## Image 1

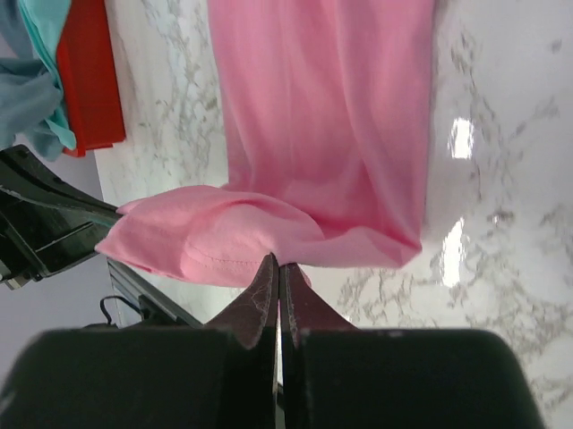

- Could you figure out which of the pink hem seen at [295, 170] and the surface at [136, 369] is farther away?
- the pink hem seen at [295, 170]
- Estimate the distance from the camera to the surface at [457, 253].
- 20.5 centimetres
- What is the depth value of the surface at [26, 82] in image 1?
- 46.4 centimetres
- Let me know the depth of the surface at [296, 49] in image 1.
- 24.8 centimetres
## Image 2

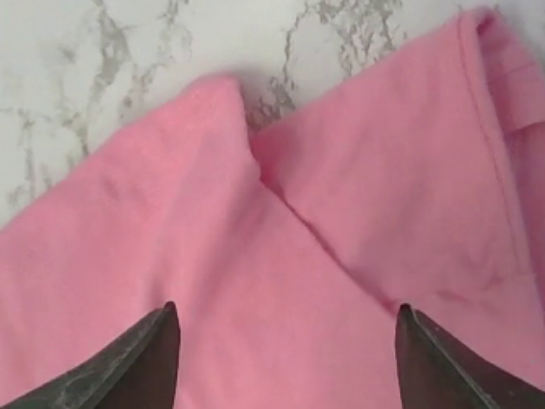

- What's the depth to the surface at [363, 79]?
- 21.9 centimetres
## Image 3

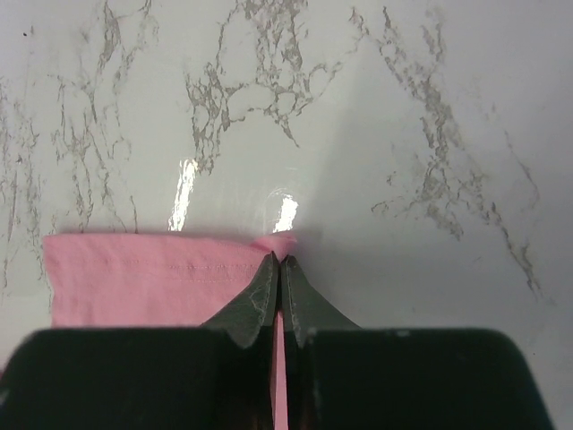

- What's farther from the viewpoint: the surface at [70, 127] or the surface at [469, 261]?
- the surface at [70, 127]
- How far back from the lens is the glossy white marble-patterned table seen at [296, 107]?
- 14.6 centimetres
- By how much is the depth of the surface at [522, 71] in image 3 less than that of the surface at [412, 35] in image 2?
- 10.8 centimetres
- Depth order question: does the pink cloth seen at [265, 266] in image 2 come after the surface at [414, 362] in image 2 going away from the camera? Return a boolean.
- true
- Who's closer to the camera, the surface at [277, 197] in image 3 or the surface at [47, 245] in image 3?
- the surface at [277, 197] in image 3
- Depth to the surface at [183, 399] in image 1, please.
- 3.0 centimetres
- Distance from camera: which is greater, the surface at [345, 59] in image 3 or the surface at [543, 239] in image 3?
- the surface at [345, 59] in image 3
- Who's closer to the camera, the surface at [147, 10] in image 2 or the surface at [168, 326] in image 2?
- the surface at [168, 326] in image 2
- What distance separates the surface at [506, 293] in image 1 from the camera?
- 18.9 centimetres
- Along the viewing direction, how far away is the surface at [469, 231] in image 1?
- 19.7 centimetres
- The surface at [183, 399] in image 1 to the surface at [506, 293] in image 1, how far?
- 20.7 centimetres
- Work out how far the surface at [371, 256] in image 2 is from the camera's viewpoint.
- 21.6 centimetres
